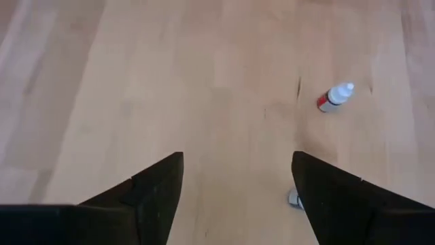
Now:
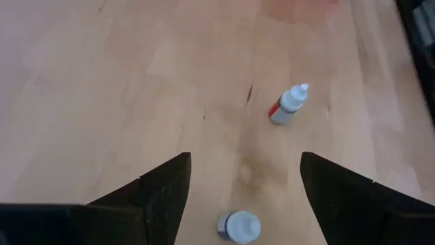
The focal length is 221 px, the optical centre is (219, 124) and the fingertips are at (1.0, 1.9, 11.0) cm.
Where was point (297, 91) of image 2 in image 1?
[343, 89]
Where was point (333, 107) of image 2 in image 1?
[375, 87]
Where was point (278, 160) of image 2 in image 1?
[328, 142]
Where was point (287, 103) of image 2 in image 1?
[334, 97]
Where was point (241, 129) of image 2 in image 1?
[295, 121]
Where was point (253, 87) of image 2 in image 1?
[301, 80]
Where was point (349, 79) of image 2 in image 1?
[391, 55]
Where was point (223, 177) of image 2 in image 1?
[287, 162]
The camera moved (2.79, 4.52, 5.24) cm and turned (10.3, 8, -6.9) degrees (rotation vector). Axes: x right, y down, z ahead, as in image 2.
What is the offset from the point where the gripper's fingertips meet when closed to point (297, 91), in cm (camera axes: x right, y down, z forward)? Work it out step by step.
Same point in image 1: (343, 89)
Lens distortion: small
Without the rotation = (343, 89) rotated by (-10.3, -8, 6.9) degrees = (305, 142)
Parallax in y = 142 - 91 = 51 px
Pixels from centre = 142 - 124 = 18 px
Depth = (focal length × move down - pixels from centre × move ahead) / parallax = (221 × 4.52 - 18 × 5.24) / 51 = (998.92 - 94.32) / 51 = 904.6 / 51 = 17.7 cm
Right of the camera = (x - centre x) × depth / focal length = (297 - 219) × 17.7 / 221 = 6.2 cm
Down from the camera = (y - centre y) × depth / focal length = (91 - 124) × 17.7 / 221 = -2.6 cm
Offset = (right, down, depth) - fingertips = (6.2, -2.6, 17.7) - (1.0, 1.9, 11.0) = (5.2, -4.5, 6.7) cm
Between the fingers? no
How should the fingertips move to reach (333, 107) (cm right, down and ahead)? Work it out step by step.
Same point in image 1: (375, 87)
Lens distortion: small
Without the rotation = (375, 87) rotated by (-10.3, -8, 6.9) degrees = (333, 144)
Parallax in y = 144 - 107 = 37 px
Pixels from centre = 144 - 124 = 20 px
Depth = (focal length × move down - pixels from centre × move ahead) / parallax = (221 × 4.52 - 20 × 5.24) / 37 = (998.92 - 104.8) / 37 = 894.12 / 37 = 24.2 cm
Right of the camera = (x - centre x) × depth / focal length = (333 - 219) × 24.2 / 221 = 12.5 cm
Down from the camera = (y - centre y) × depth / focal length = (107 - 124) × 24.2 / 221 = -1.9 cm
Offset = (right, down, depth) - fingertips = (12.5, -1.9, 24.2) - (1.0, 1.9, 11.0) = (11.5, -3.8, 13.2) cm
Between the fingers? no
